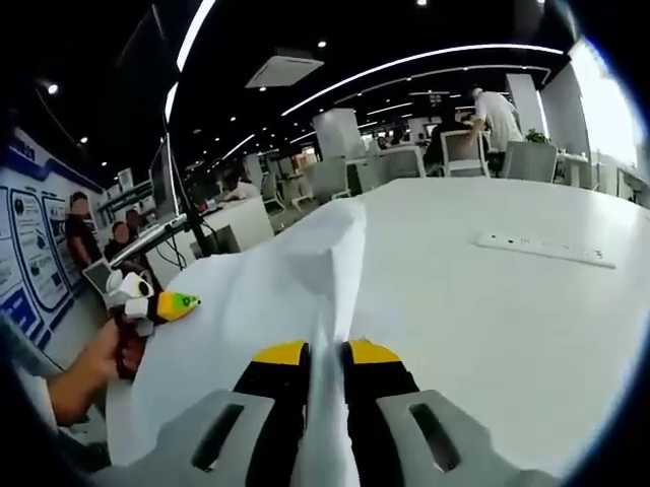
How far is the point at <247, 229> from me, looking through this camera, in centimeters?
187.1
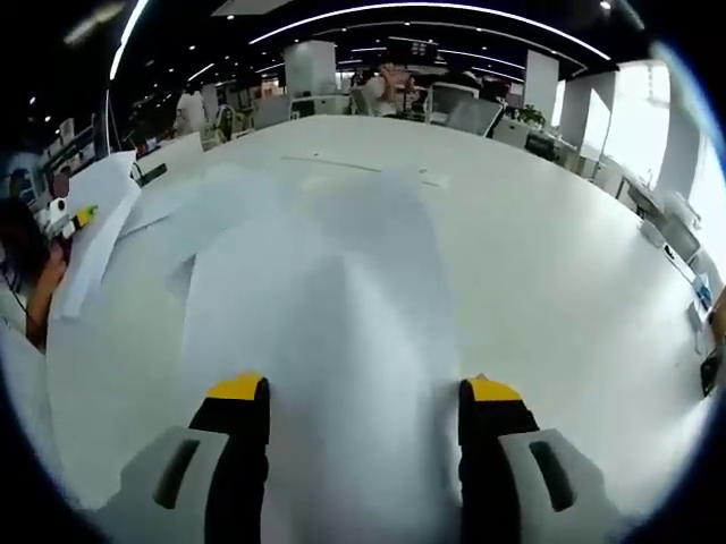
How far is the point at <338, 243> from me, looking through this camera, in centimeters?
20.4
